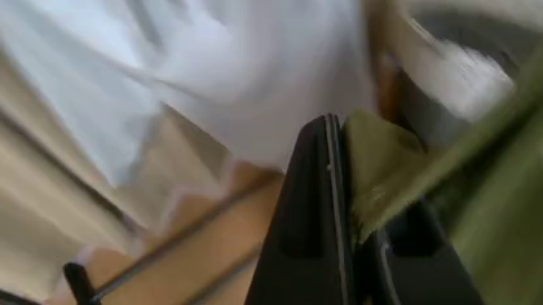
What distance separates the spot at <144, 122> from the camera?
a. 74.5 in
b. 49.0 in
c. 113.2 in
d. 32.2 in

d

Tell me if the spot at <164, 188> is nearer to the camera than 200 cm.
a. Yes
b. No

a

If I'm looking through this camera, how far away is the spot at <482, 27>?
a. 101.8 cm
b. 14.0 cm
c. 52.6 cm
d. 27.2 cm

a

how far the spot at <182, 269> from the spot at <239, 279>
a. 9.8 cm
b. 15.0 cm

b

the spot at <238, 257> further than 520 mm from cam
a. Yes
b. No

a

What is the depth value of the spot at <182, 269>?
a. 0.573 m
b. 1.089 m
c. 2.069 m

b

